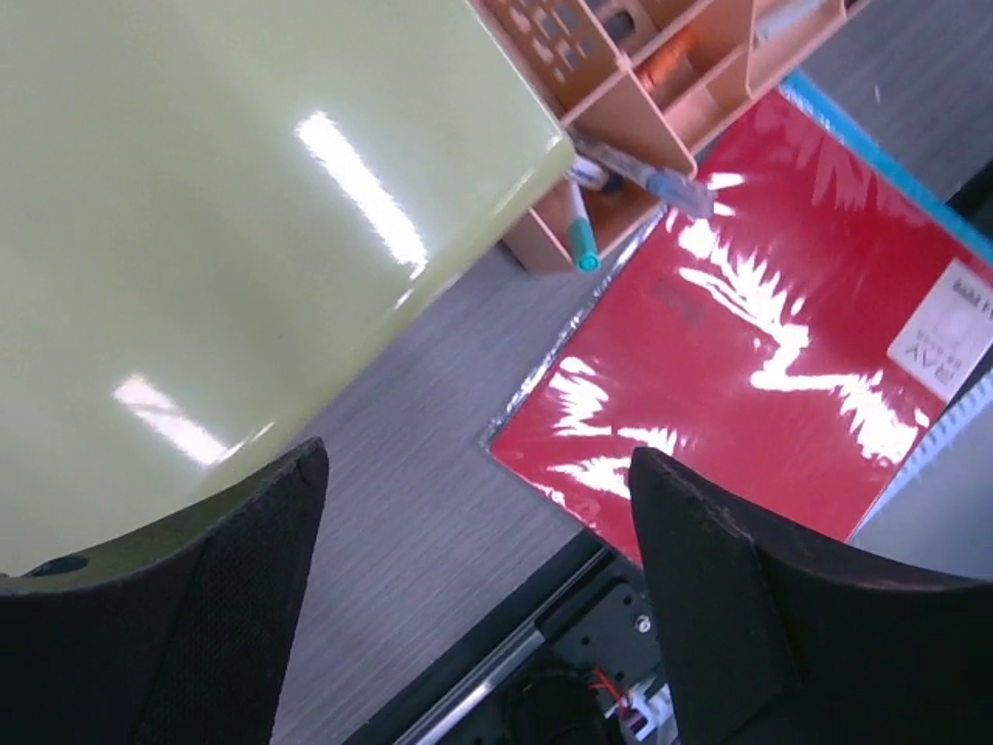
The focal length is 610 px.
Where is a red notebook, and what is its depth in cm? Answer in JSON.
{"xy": [784, 340], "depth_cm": 41.2}
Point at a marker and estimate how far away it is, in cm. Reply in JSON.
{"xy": [685, 194], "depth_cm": 28.8}
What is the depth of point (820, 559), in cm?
7.8
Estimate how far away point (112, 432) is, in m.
0.176
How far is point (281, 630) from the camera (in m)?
0.114
